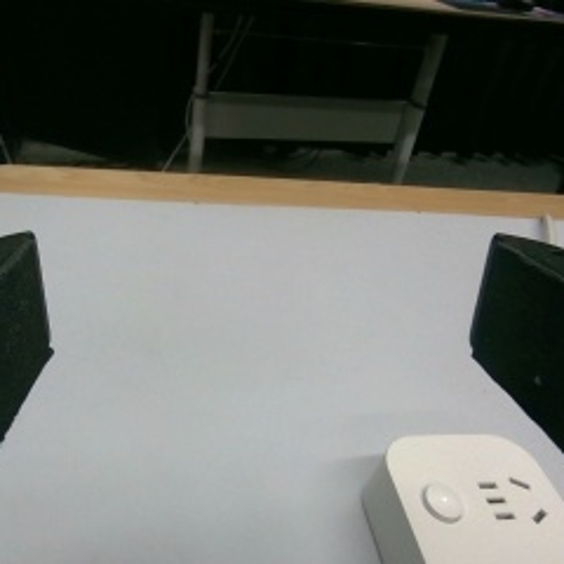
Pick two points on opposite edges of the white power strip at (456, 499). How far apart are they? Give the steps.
Actual size ~ 7.7 cm
Edge pixels: (363, 499), (560, 499)
Apparent size = 560 - 363 = 197 px
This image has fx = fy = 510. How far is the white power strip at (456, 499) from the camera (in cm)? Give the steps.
Depth = focal length * actual size / apparent size = 510 * 7.7 / 197 = 19.9 cm
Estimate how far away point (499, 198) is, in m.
0.549
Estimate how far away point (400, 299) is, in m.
0.357
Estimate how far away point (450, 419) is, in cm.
27.0
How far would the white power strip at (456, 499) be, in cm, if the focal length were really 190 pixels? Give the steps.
Depth = focal length * actual size / apparent size = 190 * 7.7 / 197 = 7.4 cm
